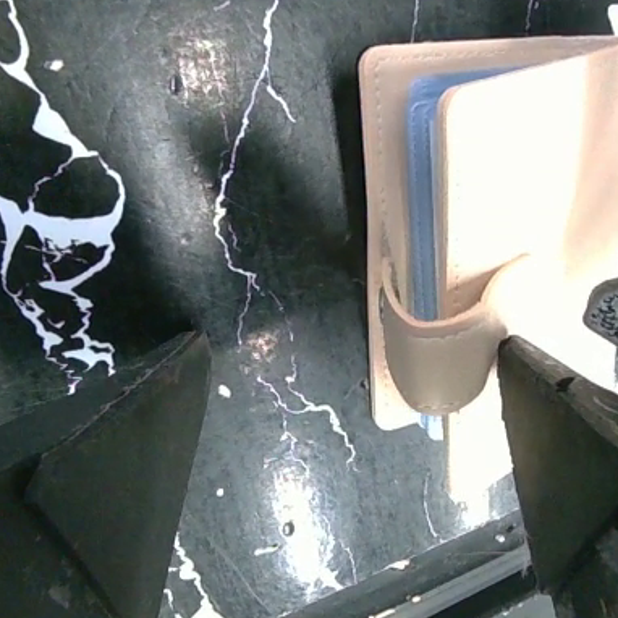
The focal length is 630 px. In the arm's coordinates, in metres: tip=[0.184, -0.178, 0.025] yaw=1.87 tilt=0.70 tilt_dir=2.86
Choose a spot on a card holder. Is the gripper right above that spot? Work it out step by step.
Card holder: pixel (497, 139)
Where the gripper would land: (323, 322)
Offset right in the image ≈ 0.024 m
Offset up in the image ≈ 0.050 m
Image right, in the arm's axes = (cos(yaw), sin(yaw)) = (cos(1.87), sin(1.87)) = (-0.295, 0.956)
Image up, in the arm's axes = (-sin(yaw), cos(yaw)) = (-0.956, -0.295)
Move = offset right × image right + offset up × image up = 0.024 × (-0.295, 0.956) + 0.050 × (-0.956, -0.295) = (-0.055, 0.008) m
Goal = tip + move = (0.184, -0.178) + (-0.055, 0.008) = (0.129, -0.170) m
Length of the move = √((-0.055)² + 0.008²) = 0.056 m
Lined up (within 0.02 m)? 0.056 ≥ 0.02, so no
